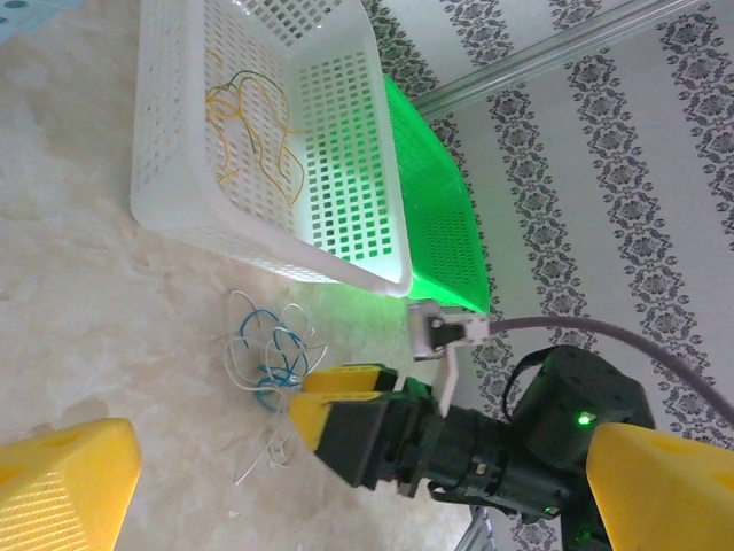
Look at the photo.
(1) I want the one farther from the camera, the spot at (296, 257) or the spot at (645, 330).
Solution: the spot at (645, 330)
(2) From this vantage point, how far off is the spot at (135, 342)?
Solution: 27.9 centimetres
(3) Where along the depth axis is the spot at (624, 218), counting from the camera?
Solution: 70.3 centimetres
